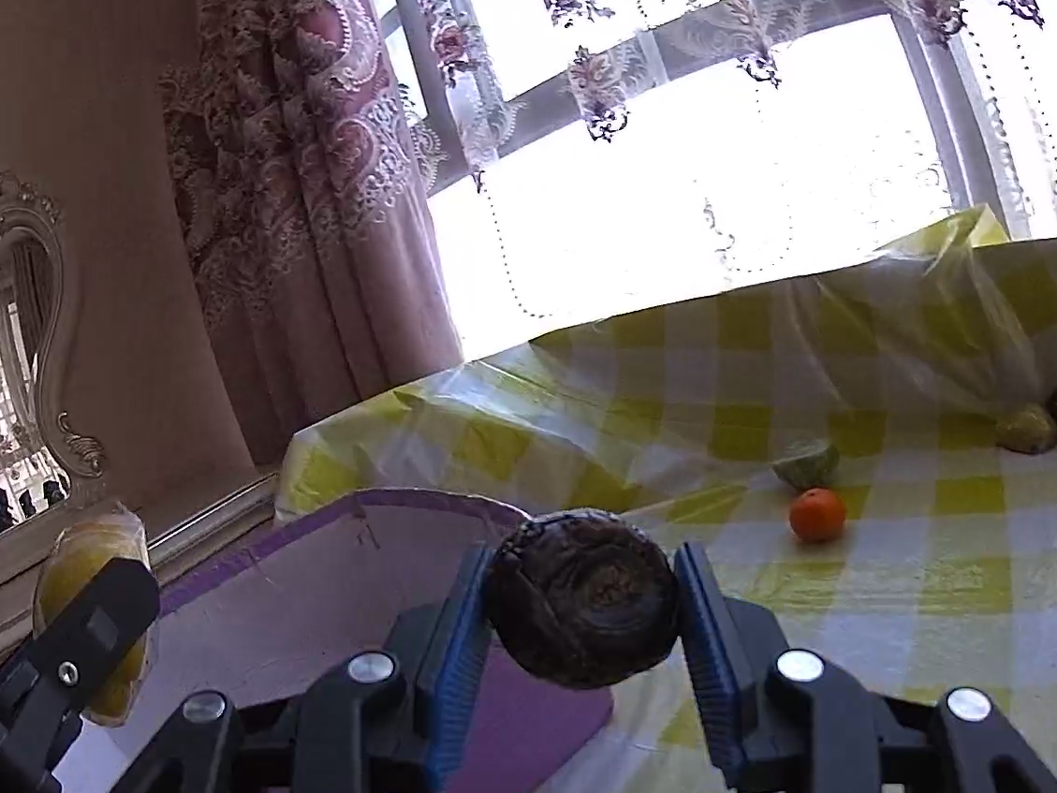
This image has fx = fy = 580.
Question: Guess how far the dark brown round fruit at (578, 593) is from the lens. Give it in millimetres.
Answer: roughly 106 millimeters

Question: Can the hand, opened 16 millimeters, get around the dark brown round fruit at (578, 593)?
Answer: no

